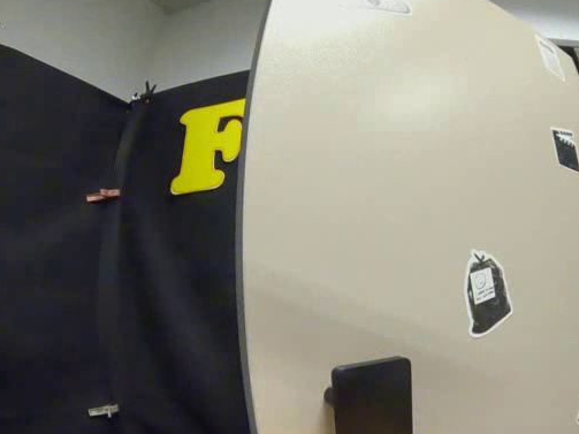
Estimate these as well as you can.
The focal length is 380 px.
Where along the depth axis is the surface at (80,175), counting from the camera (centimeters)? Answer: The surface at (80,175) sits about 98.6 centimeters away.
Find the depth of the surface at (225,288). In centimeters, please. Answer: The camera is 94.2 centimeters from the surface at (225,288).
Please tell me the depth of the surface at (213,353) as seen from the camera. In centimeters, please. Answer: Depth: 91.6 centimeters.
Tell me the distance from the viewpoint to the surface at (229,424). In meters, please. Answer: It's roughly 0.867 meters from the lens.
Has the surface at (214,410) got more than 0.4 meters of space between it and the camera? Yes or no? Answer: yes
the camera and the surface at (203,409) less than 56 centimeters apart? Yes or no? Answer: no
